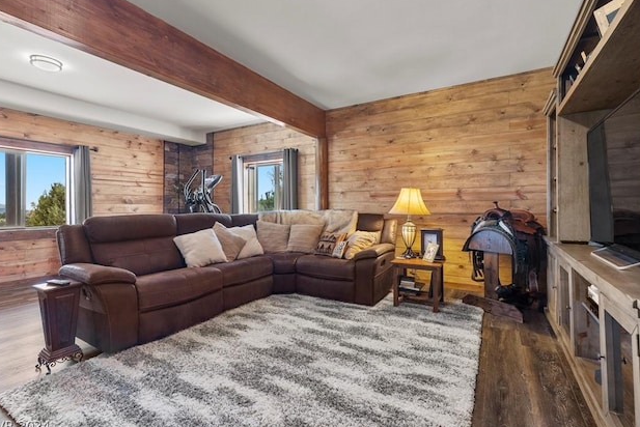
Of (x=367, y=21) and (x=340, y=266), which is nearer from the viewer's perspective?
(x=367, y=21)

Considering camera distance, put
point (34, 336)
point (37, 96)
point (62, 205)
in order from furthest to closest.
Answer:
point (62, 205) > point (37, 96) > point (34, 336)

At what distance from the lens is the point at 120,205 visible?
210 inches

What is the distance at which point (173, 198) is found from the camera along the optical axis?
6.19 meters

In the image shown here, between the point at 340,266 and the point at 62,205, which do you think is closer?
the point at 340,266

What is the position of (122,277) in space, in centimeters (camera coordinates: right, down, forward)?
(-139, 45, 214)

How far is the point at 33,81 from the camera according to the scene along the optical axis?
3.63 metres

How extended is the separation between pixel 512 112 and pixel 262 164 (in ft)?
13.0

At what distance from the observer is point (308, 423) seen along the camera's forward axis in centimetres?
143

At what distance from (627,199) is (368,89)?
301 cm

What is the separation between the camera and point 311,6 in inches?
91.8

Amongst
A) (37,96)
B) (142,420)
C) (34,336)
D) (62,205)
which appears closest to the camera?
(142,420)

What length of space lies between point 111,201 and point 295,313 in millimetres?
4220

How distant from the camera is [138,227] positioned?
2.85 meters

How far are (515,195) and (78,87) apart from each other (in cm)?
543

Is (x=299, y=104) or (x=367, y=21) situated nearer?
(x=367, y=21)

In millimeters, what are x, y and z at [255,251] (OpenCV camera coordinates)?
(-753, 442, 3563)

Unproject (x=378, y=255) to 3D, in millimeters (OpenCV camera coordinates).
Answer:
(605, 439, 3198)

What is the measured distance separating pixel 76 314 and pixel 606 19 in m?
3.51

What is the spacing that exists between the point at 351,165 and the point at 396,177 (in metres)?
0.74

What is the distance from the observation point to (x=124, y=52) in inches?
84.4

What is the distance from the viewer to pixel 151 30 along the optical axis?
2.35 m

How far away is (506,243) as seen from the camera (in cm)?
282
